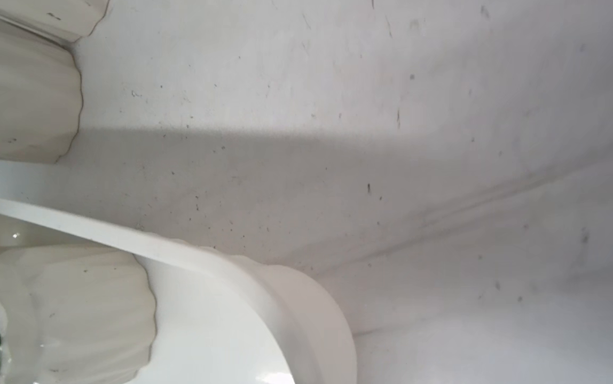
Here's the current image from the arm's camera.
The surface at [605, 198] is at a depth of 12.4 centimeters.
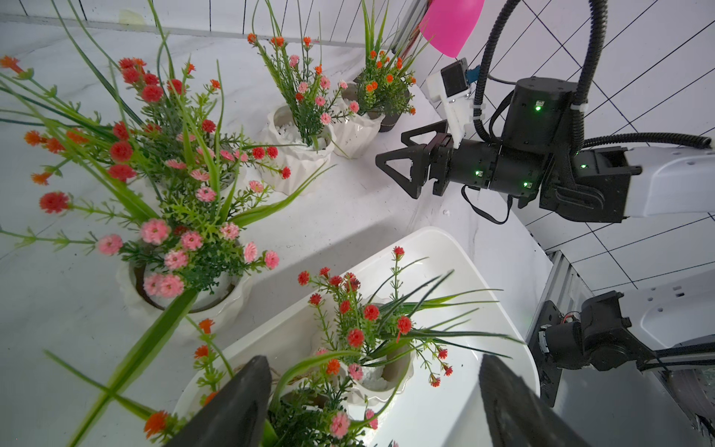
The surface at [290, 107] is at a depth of 27.8 centimeters.
